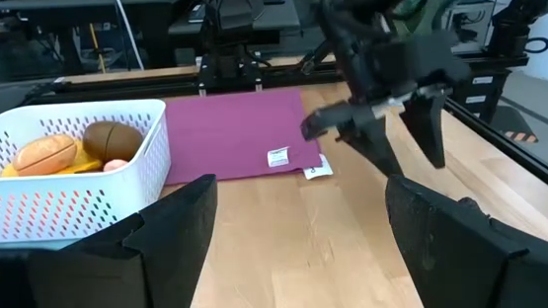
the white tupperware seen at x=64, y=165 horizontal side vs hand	left
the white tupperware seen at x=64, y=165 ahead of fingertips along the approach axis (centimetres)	20.0
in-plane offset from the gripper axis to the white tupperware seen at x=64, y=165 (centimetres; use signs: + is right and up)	-22.8, -8.8
